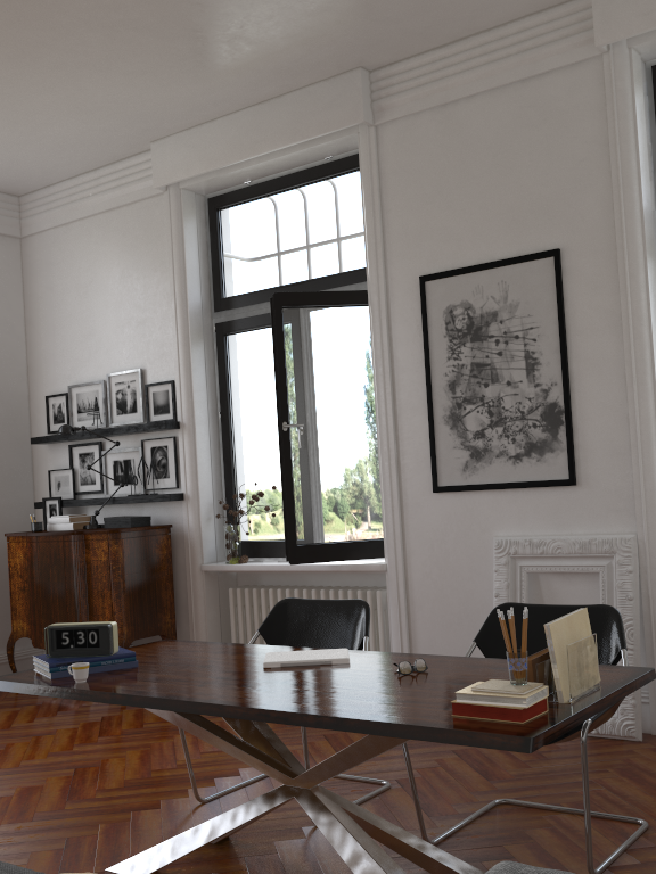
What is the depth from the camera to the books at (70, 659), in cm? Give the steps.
Edge pixels: (34, 661), (135, 654)
True size across the view ≈ 40.1 cm
Size in the image = √((135 − 34)² + (661 − 654)²) = 101 px
Focal length ≈ 1010 px
Depth = focal length × true size / size in the image = 1010 × 40.1 / 101 = 401.0 cm
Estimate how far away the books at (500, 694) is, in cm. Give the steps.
Edge pixels: (457, 690), (546, 698)
True size across the view ≈ 24.8 cm
Size in the image = √((546 − 457)² + (698 − 690)²) = 89 px
Depth = focal length × true size / size in the image = 1010 × 24.8 / 89 = 281.4 cm
